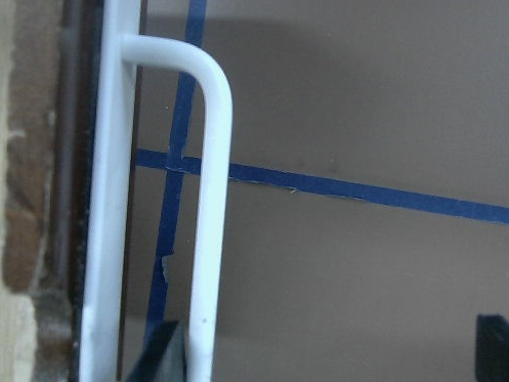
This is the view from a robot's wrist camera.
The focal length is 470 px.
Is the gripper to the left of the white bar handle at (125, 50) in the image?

no

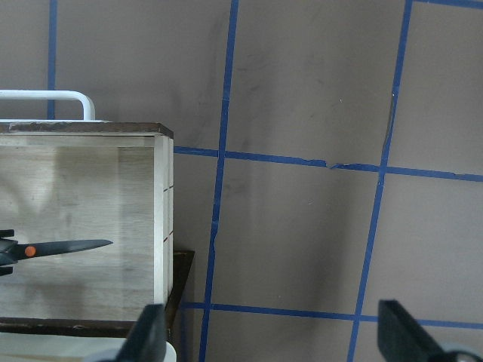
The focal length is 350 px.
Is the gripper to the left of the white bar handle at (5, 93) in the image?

no

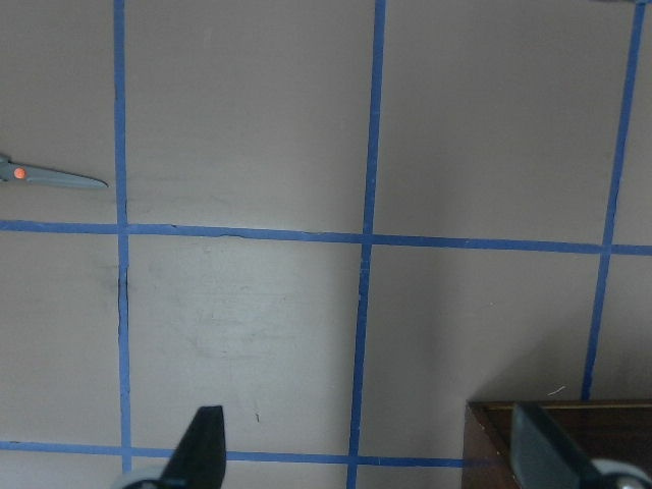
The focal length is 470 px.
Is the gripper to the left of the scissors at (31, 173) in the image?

no

